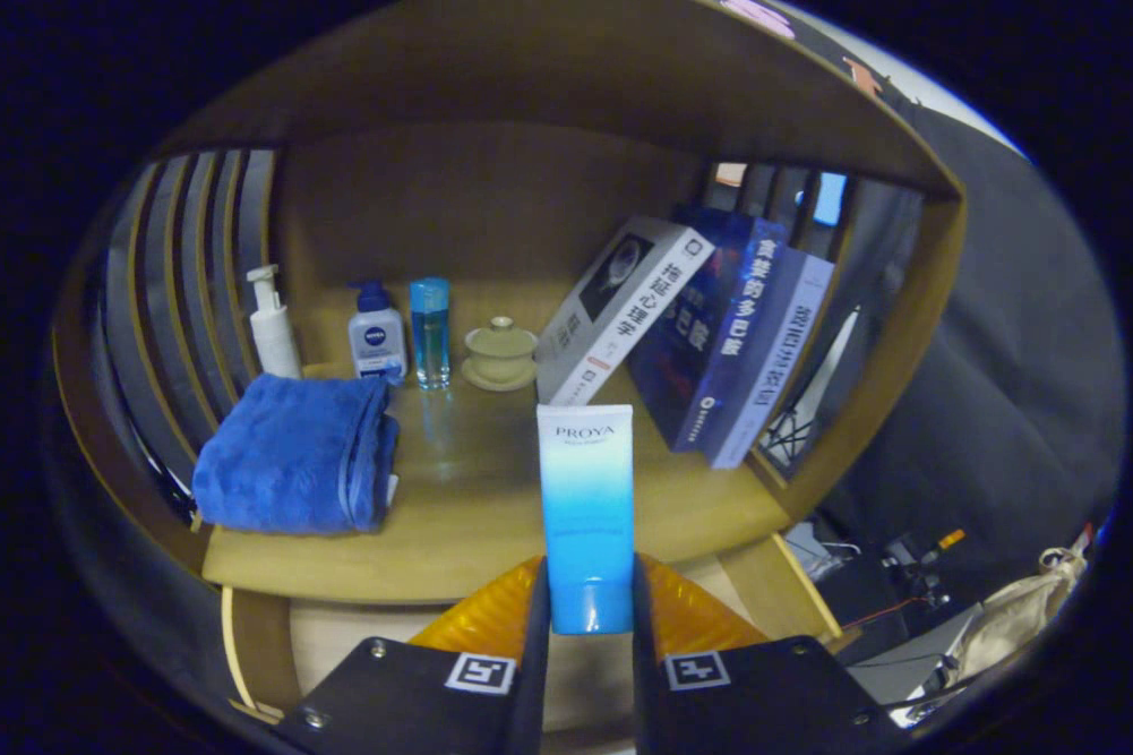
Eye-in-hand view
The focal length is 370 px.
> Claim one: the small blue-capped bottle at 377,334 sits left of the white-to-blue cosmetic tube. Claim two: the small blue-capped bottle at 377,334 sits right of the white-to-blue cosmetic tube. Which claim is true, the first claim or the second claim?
the first claim
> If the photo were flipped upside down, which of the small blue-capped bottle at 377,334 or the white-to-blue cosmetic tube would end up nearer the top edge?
the white-to-blue cosmetic tube
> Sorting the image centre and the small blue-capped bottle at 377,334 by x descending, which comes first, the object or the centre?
the centre
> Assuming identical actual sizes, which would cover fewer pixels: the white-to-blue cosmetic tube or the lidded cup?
the lidded cup
